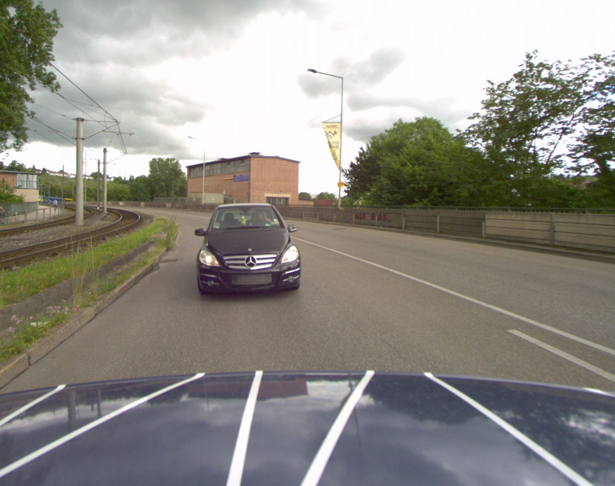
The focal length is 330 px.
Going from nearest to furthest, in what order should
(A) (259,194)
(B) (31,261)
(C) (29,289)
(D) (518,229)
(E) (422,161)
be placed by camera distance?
(C) (29,289) → (B) (31,261) → (D) (518,229) → (E) (422,161) → (A) (259,194)

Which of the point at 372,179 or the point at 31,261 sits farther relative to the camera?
the point at 372,179

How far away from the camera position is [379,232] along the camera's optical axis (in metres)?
16.9

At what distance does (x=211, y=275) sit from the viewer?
514 centimetres

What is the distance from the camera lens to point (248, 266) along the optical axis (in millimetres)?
5079

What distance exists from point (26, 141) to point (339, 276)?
2669 centimetres

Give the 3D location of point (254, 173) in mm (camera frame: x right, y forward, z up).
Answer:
(-8748, 51231, 11052)

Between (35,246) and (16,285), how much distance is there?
8.84m

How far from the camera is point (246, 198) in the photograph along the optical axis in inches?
2059

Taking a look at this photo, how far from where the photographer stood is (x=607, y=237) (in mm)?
8844

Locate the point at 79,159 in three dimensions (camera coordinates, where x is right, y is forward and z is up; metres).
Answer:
(-13.78, 17.61, 4.97)

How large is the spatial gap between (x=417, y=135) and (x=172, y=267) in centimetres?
3470

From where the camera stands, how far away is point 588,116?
16771 millimetres

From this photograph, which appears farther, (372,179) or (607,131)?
(372,179)

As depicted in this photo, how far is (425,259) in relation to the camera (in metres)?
9.94

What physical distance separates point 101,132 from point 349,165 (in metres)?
23.4

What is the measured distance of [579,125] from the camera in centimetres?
1716

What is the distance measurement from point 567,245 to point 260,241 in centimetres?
846

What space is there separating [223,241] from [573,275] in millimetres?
7391

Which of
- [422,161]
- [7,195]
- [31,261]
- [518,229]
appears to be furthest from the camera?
[7,195]

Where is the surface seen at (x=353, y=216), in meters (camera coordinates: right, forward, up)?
(2.51, 19.83, 1.63)

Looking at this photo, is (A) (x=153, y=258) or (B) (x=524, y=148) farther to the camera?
(B) (x=524, y=148)

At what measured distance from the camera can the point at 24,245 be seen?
11.4m
